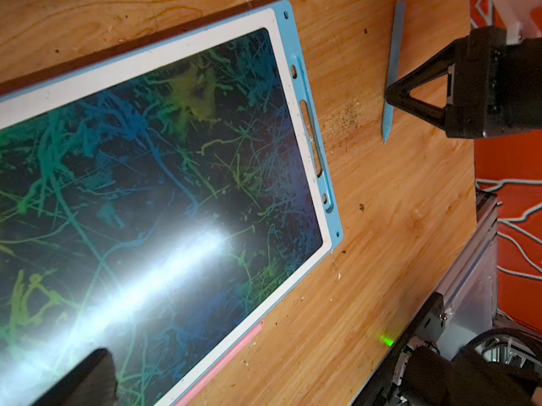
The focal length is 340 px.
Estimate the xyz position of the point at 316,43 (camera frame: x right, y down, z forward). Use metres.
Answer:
(0.034, -0.111, 0.241)

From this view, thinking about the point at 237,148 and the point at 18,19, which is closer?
the point at 18,19

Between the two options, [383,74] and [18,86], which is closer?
[18,86]

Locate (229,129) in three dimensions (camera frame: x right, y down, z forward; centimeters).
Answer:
(-2.5, -4.3, 20.7)

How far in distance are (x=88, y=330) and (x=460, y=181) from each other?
0.452m

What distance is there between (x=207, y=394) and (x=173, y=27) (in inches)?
8.86

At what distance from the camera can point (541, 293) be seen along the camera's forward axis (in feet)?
1.958

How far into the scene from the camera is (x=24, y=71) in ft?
0.471

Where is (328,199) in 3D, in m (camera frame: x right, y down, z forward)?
(0.049, -0.004, 0.282)

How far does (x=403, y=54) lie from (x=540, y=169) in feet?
1.118

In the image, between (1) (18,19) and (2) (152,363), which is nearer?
(1) (18,19)

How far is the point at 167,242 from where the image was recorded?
19.9 cm

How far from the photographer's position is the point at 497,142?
1.695ft

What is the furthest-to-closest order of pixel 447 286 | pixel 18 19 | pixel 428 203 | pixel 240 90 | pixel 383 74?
pixel 447 286 → pixel 428 203 → pixel 383 74 → pixel 240 90 → pixel 18 19

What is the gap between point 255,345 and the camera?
26.8cm

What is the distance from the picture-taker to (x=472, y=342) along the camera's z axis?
19.92 inches

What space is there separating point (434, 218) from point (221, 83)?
338 millimetres

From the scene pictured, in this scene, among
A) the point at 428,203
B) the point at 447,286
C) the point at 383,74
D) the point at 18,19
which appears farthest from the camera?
the point at 447,286

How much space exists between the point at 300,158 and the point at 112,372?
0.180 metres

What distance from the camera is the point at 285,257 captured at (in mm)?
262

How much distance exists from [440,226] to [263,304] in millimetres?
292

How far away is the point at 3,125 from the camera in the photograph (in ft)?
0.462

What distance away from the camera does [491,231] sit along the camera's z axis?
57.3 cm
